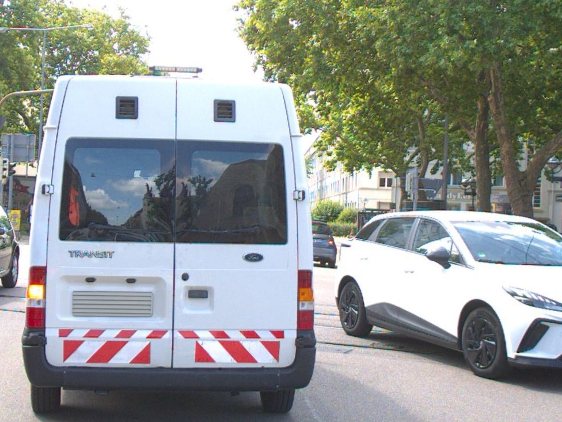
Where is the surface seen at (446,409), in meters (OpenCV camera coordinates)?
(1.28, 1.47, 7.37)

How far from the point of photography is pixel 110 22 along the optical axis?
72.0m

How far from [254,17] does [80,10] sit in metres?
43.9

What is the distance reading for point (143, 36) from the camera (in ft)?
257

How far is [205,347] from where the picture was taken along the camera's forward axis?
19.4ft

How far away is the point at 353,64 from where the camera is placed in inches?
1422

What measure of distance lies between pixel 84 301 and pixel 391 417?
2.54 meters

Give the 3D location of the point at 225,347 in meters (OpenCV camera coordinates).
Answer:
(-0.35, 0.83, 5.94)

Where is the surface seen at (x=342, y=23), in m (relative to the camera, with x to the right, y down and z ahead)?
(2.29, -6.71, 35.27)

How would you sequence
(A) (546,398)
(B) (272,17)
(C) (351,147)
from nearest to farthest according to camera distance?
(A) (546,398) → (B) (272,17) → (C) (351,147)

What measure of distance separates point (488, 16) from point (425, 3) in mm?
1952

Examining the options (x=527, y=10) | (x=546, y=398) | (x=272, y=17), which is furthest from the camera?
(x=527, y=10)

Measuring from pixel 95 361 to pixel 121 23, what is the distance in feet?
232

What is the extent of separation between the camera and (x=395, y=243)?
11555 millimetres

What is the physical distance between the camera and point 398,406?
286 inches

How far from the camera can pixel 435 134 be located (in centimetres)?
6155

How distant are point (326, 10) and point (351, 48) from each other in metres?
3.18

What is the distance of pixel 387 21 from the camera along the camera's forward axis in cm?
2899

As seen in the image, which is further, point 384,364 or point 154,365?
point 384,364

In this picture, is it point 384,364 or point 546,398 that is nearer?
point 546,398

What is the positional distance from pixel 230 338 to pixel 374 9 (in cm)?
2676

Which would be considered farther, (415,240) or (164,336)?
(415,240)

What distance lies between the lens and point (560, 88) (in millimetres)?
43747
